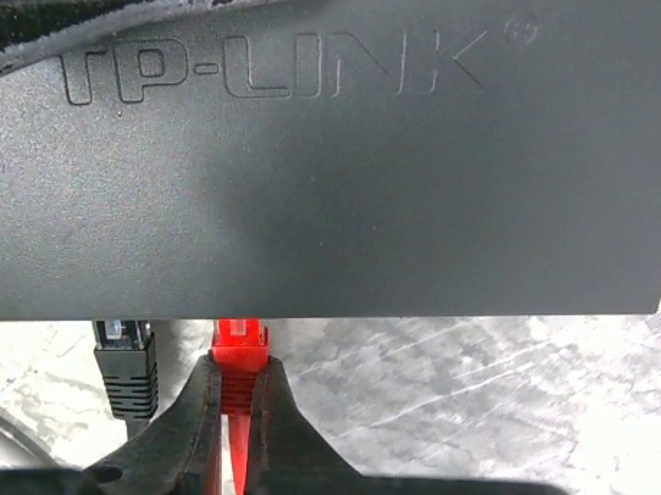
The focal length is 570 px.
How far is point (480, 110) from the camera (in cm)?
9.9
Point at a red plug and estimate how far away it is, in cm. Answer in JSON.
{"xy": [242, 338], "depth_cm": 13.6}
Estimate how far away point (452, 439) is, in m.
0.161
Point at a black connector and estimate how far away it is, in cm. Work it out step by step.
Position in the image: (124, 353)
Edge pixels: (103, 379), (156, 375)
Apparent size = √((156 - 103)² + (379 - 375)²) = 53 px
True size ≈ 1.3 cm
Distance from the camera = focal length · true size / apparent size = 570 · 1.3 / 53 = 14.0 cm
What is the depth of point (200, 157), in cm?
10.4
